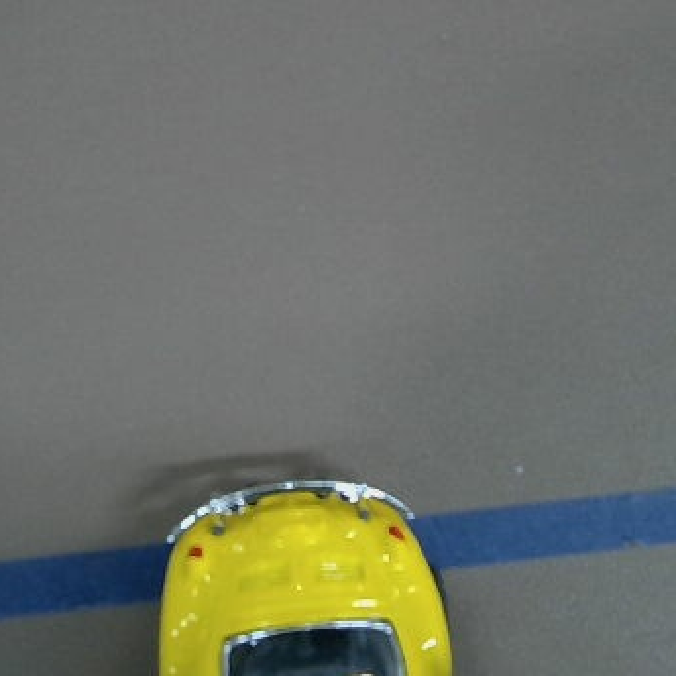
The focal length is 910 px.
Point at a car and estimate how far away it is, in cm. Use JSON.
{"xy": [305, 647], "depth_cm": 13.4}
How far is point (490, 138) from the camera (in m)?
0.172
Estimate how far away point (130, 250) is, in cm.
16.8
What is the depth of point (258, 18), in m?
0.172
